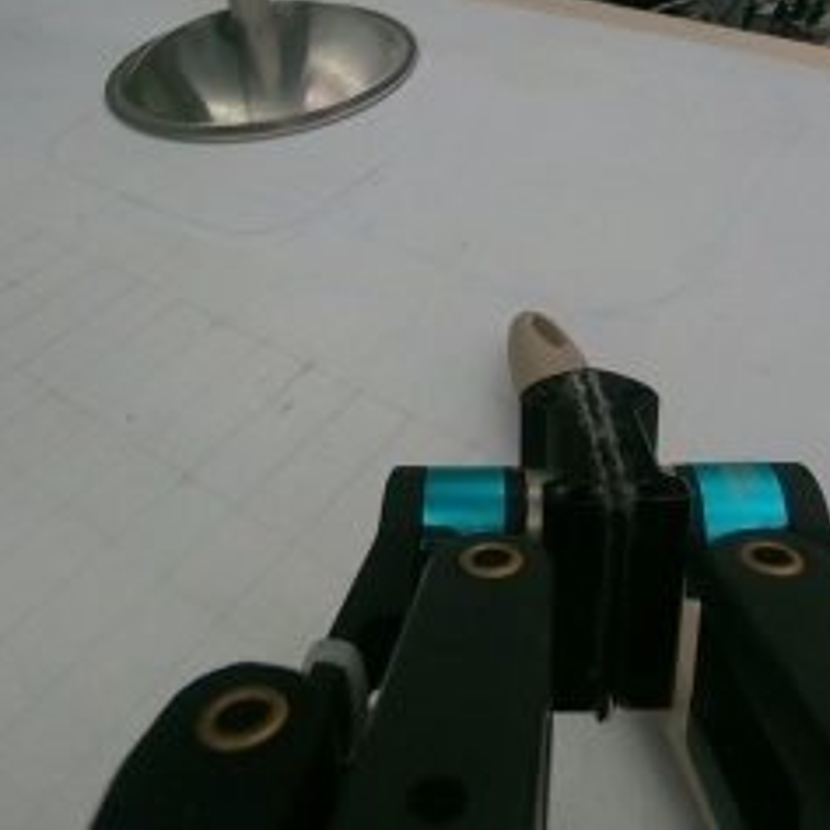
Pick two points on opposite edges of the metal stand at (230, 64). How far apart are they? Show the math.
Real size ≈ 14.3 cm
Edges: (120, 64), (411, 64)
Size in pixels = 411 - 120 = 291 px
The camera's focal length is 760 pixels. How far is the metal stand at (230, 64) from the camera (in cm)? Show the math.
Depth = focal length · real size / size in pixels = 760 · 14.3 / 291 = 37.3 cm
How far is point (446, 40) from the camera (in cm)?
38.0
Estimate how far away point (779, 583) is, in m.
0.064
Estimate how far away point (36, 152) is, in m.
0.319
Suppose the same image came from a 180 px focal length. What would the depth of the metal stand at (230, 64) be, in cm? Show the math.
Depth = focal length · real size / size in pixels = 180 · 14.3 / 291 = 8.8 cm
